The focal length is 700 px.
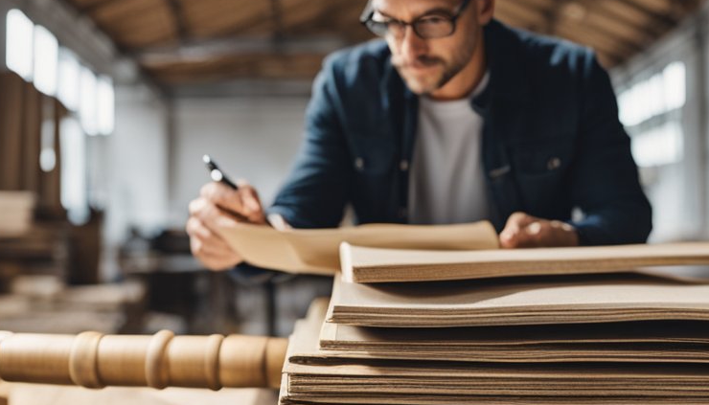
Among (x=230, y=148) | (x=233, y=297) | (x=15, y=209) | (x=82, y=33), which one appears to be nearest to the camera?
(x=15, y=209)

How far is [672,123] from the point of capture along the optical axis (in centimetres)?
1179

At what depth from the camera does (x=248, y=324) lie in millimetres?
7380

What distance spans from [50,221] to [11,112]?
2005 millimetres

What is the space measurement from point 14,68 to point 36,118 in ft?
3.21

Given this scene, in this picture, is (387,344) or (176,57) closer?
(387,344)

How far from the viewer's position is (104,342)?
0.65 metres

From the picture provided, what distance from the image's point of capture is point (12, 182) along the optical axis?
25.2 ft

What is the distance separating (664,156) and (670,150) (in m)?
0.22

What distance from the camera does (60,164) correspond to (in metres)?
9.06

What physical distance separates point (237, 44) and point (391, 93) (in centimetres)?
1208

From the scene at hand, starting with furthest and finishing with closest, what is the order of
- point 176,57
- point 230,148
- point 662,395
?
point 230,148
point 176,57
point 662,395

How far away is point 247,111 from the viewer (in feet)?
54.1

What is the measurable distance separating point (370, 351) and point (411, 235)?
0.28m

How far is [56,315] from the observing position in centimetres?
466

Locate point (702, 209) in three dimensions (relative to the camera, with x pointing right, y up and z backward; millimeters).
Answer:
(5372, -107, -10496)

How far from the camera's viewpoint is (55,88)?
1013cm

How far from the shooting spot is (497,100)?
1.43 meters

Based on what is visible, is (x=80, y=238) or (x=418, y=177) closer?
(x=418, y=177)

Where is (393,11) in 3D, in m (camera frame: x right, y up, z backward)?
(0.07, 0.31, -1.16)

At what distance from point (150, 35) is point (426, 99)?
1185cm

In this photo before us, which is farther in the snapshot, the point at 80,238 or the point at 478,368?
the point at 80,238

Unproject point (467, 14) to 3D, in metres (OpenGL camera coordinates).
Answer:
(0.20, 0.32, -1.21)
